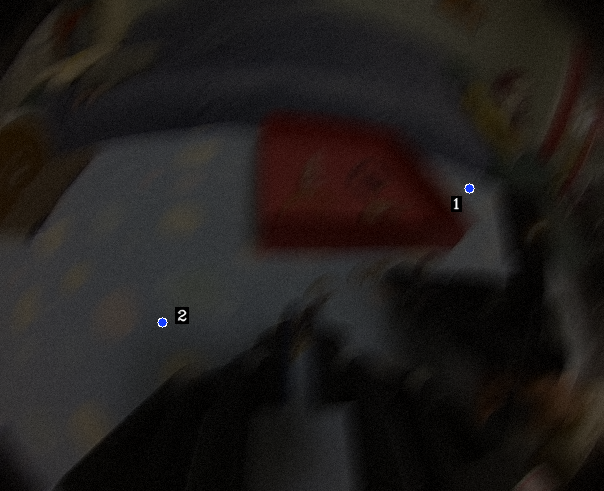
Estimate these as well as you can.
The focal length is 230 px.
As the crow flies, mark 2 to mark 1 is 60 cm.
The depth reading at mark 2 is 15 cm.
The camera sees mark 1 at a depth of 42 cm.
